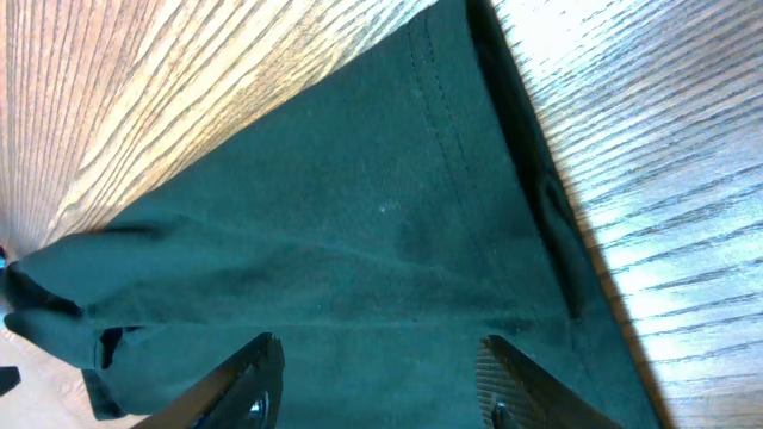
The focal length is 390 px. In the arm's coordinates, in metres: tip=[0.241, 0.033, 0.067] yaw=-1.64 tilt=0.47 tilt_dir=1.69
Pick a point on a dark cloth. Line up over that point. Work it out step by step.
Dark cloth: at (364, 234)
Going straight down, the gripper lands at: (458, 227)
Error right in the picture ≈ -0.039 m
Error up in the picture ≈ -0.012 m
Picture right, in the arm's axes = (cos(yaw), sin(yaw)) = (cos(-1.64), sin(-1.64)) = (-0.069, -0.998)
Picture up, in the arm's axes = (-sin(yaw), cos(yaw)) = (0.998, -0.069)
Move = error right × picture right + error up × picture up = -0.039 × (-0.069, -0.998) + (-0.012) × (0.998, -0.069) = (-0.009, 0.040) m
Goal = tip + move = (0.241, 0.033) + (-0.009, 0.040) = (0.232, 0.073) m
Length of the move = √((-0.009)² + 0.040²) = 0.041 m
Lined up before moving (within 0.02 m)? 0.041 ≥ 0.02, so no
